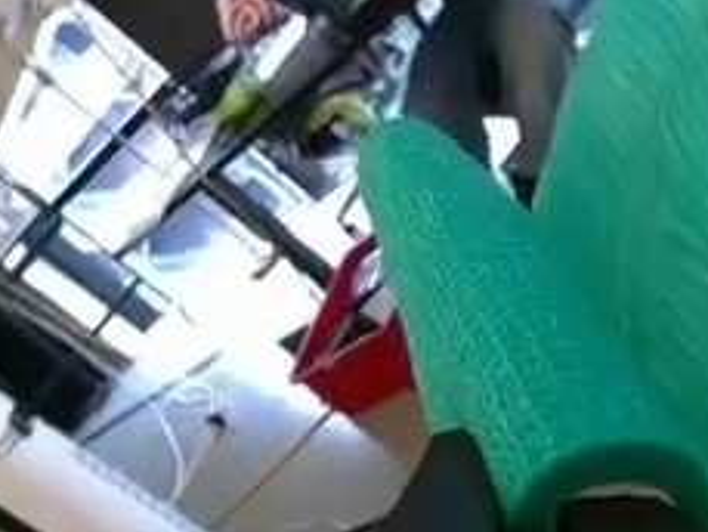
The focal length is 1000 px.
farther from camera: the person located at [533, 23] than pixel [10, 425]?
Yep.

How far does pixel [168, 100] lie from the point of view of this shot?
4.17 metres.

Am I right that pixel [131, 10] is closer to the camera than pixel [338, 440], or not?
Nope.

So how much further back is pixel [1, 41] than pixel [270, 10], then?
1.07 metres.

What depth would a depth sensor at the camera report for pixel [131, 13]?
4.06 metres.

